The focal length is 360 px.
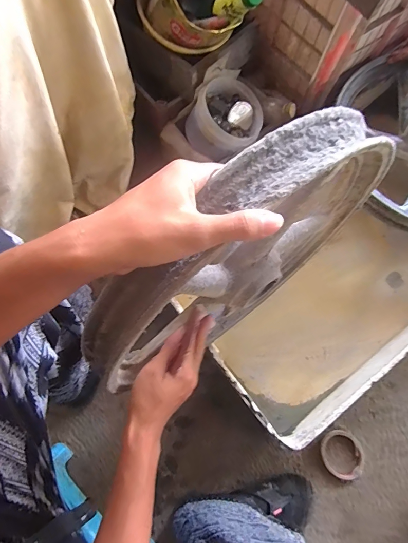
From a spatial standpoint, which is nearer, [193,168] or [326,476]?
[193,168]

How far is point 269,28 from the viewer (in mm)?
818

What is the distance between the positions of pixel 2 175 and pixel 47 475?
403mm

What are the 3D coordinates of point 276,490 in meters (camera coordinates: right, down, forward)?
(0.137, 0.416, 0.674)

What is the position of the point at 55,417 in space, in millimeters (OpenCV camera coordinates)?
(-303, 298, 726)

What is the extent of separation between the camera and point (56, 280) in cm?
25.0

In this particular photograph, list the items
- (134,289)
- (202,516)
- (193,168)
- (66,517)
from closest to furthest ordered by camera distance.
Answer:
(193,168) → (134,289) → (66,517) → (202,516)

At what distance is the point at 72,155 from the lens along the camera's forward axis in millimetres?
691

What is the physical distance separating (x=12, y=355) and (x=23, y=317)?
115mm

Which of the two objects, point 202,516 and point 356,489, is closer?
point 202,516

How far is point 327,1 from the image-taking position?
0.674m

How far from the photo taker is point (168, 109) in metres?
0.798

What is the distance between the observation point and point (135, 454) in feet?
1.300

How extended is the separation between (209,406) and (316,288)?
354 millimetres

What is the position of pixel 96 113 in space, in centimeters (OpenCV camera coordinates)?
(-19.4, -28.4, 64.1)

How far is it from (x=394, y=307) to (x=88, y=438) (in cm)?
71.5

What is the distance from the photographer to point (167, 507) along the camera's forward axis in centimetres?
69.7

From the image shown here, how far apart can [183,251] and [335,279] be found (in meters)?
0.646

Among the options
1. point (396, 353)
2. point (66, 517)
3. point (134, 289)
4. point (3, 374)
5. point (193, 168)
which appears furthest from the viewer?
point (396, 353)

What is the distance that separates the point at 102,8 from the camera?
1.831ft

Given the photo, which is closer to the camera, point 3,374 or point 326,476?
point 3,374

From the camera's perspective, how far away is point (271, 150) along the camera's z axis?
29.1 centimetres

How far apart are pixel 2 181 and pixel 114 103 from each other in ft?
0.820
